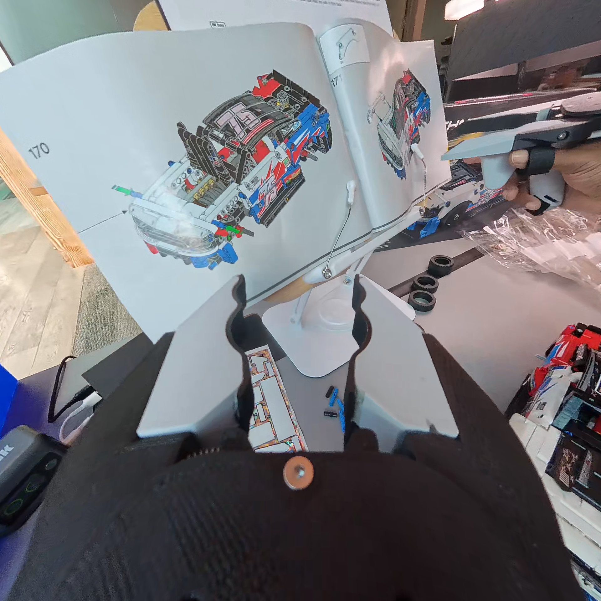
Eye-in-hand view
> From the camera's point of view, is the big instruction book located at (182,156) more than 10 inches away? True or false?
False
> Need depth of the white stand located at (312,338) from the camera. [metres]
About 0.395 metres
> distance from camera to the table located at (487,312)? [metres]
About 0.415 metres
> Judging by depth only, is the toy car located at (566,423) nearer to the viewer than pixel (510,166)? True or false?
True
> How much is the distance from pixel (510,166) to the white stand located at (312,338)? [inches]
About 12.7 inches
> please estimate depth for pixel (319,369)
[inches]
About 13.9 inches
